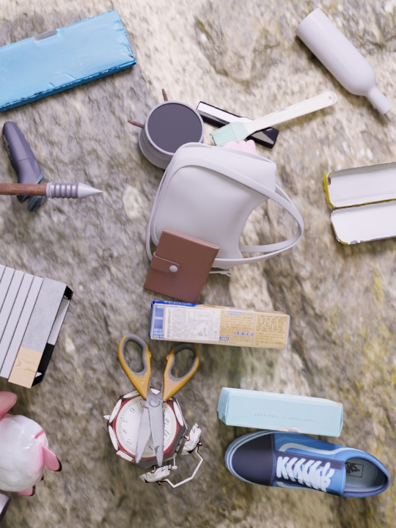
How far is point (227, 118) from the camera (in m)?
1.063
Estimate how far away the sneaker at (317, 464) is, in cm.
98.5
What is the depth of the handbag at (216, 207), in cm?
100.6
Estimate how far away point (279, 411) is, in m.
0.976
